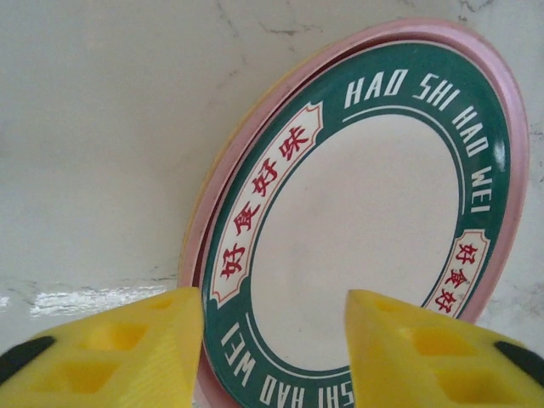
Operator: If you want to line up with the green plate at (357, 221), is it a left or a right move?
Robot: right
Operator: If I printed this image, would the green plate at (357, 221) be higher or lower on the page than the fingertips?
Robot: higher
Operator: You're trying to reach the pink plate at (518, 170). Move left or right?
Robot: right
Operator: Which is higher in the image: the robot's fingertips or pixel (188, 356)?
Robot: the robot's fingertips
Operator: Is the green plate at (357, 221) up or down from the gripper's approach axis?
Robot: down
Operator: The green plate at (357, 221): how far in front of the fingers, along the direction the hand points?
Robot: 0.078 metres
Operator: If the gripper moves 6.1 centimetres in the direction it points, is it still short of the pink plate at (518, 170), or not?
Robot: yes
